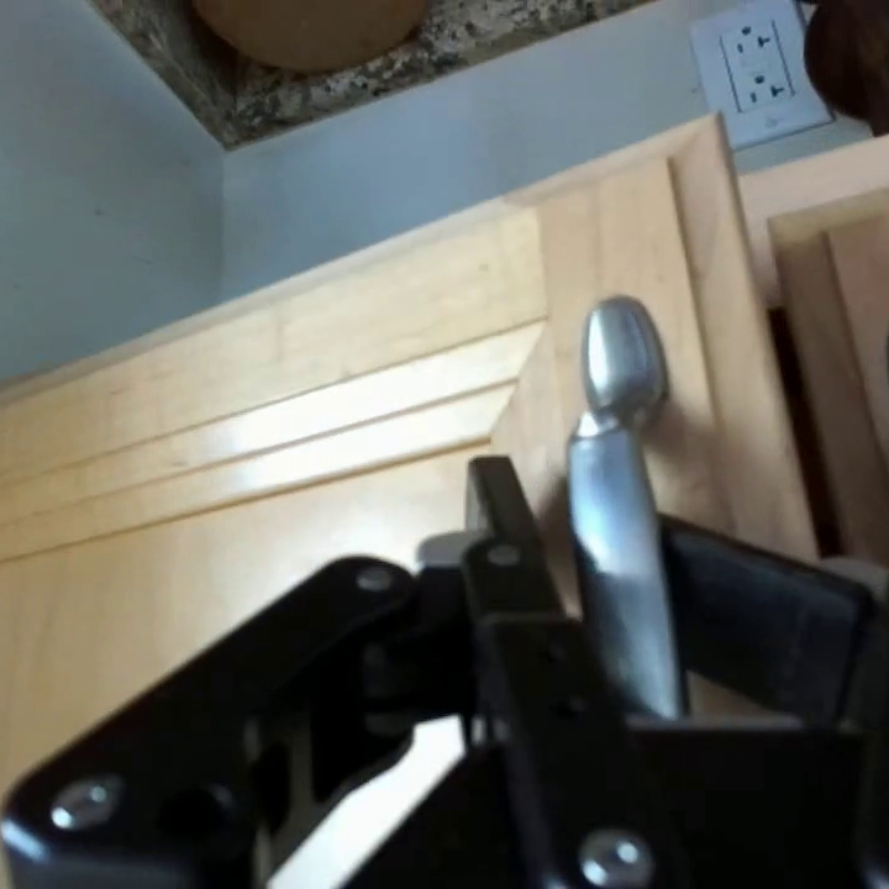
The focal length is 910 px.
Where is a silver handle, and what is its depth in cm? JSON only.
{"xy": [616, 520], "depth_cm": 14.7}
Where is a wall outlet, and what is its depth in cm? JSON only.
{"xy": [758, 67], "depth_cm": 60.5}
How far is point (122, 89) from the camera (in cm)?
65.6
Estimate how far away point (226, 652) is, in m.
0.104
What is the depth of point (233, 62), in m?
0.743
